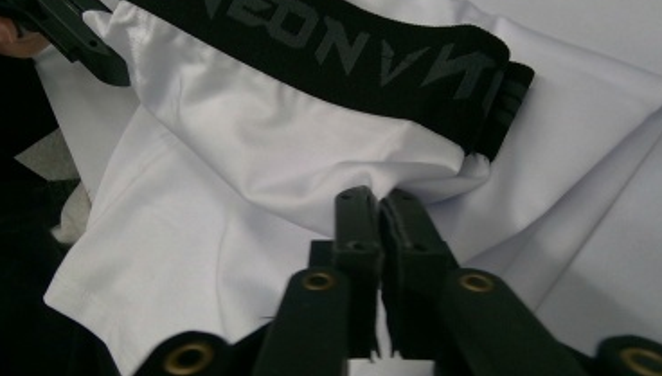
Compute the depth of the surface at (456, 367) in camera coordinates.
approximately 5.8 cm
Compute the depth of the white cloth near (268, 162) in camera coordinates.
approximately 12.1 cm
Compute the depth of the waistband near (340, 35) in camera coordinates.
approximately 11.3 cm
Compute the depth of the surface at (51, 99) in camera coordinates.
approximately 29.5 cm
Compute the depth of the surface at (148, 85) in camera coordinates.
approximately 14.5 cm
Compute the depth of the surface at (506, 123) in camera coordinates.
approximately 12.5 cm
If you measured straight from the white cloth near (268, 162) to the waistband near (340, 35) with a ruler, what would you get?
approximately 4.3 cm
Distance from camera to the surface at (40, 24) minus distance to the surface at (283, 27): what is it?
approximately 4.8 cm
